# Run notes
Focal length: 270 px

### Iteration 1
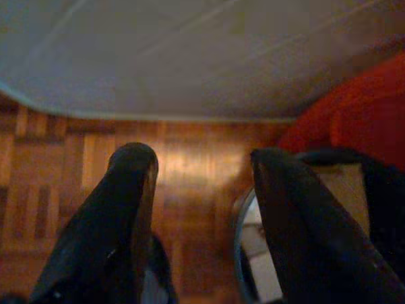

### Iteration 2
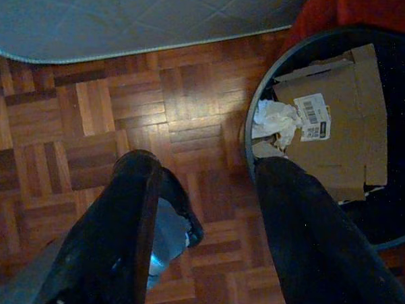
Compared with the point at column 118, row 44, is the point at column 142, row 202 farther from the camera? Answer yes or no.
no
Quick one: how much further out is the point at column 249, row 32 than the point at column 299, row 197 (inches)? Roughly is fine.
21
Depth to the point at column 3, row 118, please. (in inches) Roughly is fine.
24
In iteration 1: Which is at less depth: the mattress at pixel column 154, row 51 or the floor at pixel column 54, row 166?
mattress
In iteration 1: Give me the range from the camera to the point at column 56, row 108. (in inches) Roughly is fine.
23
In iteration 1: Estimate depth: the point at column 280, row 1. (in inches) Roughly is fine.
10
